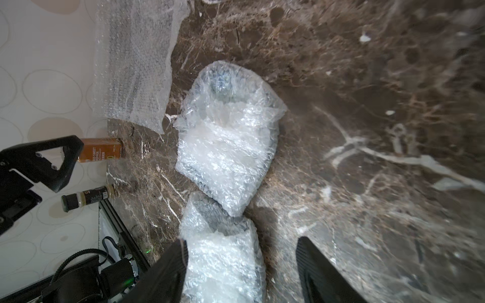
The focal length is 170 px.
jaw tips to the dark grey dinner plate at (223,81) forward along the gripper's axis: 14 cm
horizontal and vertical end effector correction for the dark grey dinner plate at (223,81): left: 2 cm and up: 7 cm
